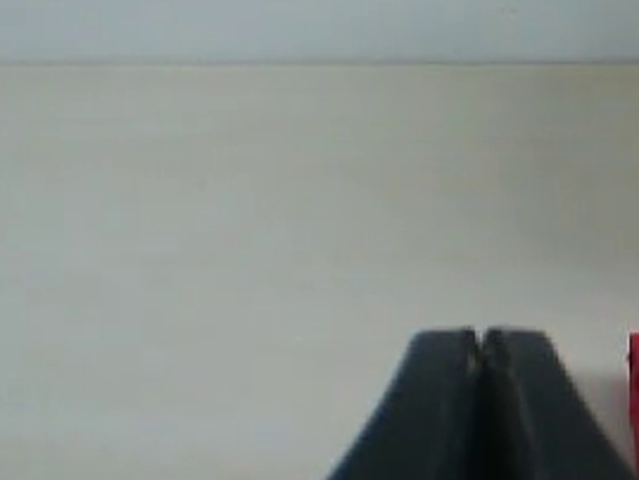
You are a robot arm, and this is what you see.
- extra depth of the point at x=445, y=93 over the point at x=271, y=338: 0.18 m
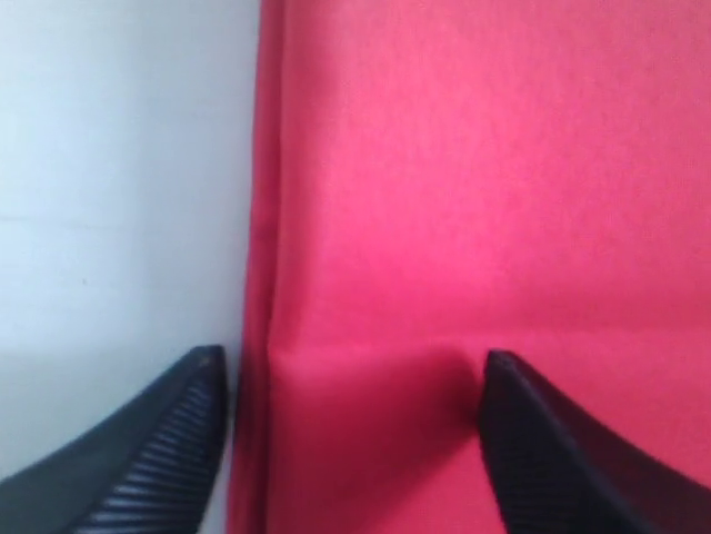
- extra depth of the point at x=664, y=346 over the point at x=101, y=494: 0.06 m
